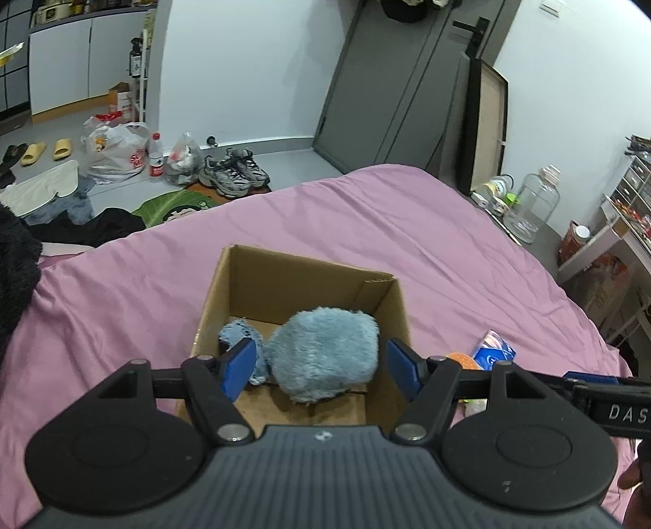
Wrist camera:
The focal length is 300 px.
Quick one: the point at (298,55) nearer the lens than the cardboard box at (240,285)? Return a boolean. False
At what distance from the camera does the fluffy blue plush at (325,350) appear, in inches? 8.0 inches.
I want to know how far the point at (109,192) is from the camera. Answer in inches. 38.1 inches.
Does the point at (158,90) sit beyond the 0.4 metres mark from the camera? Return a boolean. True
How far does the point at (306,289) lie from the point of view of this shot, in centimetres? 27.0 centimetres.
